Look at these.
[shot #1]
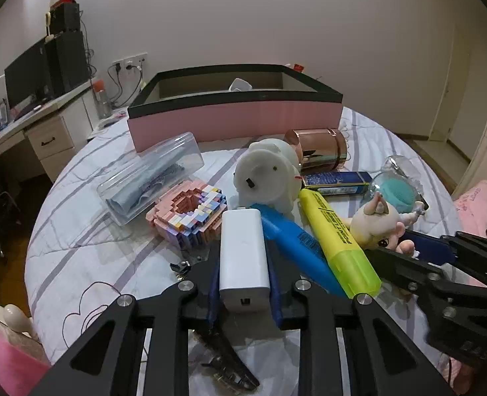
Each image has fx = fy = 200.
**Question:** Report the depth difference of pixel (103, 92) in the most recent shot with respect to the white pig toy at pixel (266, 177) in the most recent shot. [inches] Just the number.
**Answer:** 31.0

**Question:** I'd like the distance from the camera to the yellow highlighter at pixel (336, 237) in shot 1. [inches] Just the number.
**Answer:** 4.6

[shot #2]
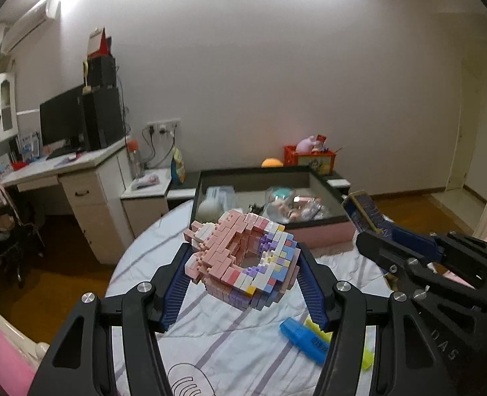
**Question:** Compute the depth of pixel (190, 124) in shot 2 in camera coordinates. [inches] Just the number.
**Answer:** 50.9

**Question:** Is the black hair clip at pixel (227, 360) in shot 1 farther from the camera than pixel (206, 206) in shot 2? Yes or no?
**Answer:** no

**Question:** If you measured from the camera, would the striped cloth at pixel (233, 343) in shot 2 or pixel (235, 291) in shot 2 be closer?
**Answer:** pixel (235, 291) in shot 2

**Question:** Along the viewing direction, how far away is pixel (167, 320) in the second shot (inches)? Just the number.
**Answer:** 2.6

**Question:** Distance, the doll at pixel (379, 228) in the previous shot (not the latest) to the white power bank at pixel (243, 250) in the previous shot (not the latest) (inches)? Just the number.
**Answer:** 3.4

